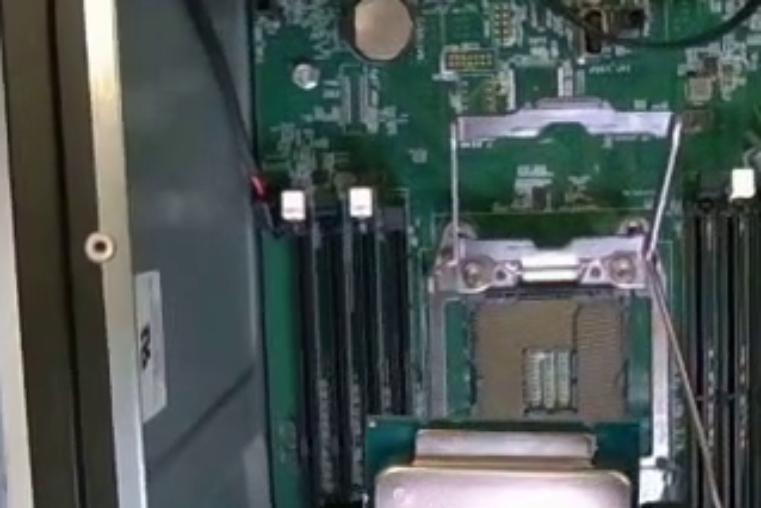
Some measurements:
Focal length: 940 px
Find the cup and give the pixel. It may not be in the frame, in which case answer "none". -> none
Point to the coin battery. It may not be in the frame, in which case answer "none". -> (x=380, y=27)
